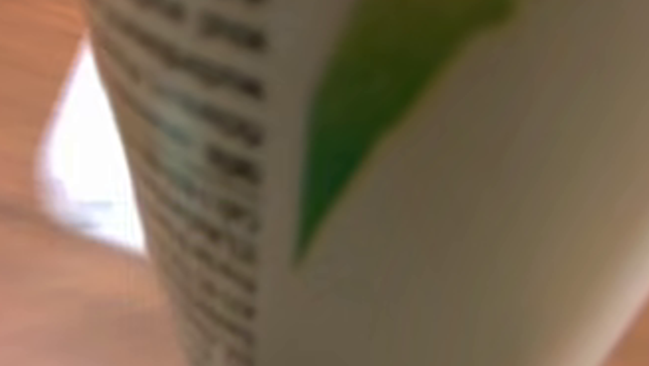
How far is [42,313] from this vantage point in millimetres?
261

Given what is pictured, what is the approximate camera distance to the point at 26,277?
264 millimetres

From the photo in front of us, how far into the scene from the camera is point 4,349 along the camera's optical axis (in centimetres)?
25.5

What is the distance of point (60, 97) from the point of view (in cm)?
29.0

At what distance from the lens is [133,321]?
26.8 centimetres

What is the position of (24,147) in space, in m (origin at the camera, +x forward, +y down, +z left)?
(0.280, -0.016, 0.128)

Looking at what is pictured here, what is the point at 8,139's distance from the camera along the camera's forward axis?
279 millimetres

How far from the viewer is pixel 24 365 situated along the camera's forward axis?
0.26 m

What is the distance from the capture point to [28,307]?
0.26 metres

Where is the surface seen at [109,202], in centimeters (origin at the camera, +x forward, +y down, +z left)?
(23.5, 0.7, 7.7)

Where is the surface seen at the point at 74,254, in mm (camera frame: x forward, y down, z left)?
(271, 29, 103)

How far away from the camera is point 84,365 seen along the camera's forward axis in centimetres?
25.9

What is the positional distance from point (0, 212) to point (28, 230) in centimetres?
1.3
